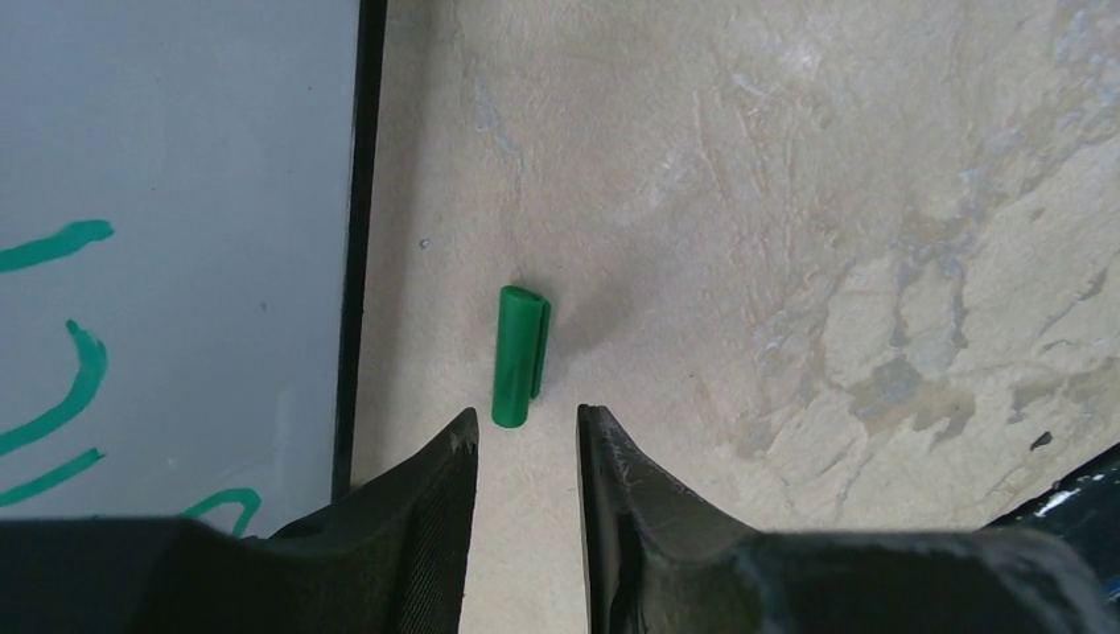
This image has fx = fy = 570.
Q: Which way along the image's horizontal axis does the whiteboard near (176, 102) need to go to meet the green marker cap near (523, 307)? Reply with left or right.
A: Right.
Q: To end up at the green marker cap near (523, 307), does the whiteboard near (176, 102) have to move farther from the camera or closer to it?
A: Farther.
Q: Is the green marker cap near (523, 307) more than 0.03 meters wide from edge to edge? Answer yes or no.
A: No.
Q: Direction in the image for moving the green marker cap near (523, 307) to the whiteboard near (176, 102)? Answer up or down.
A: Up.
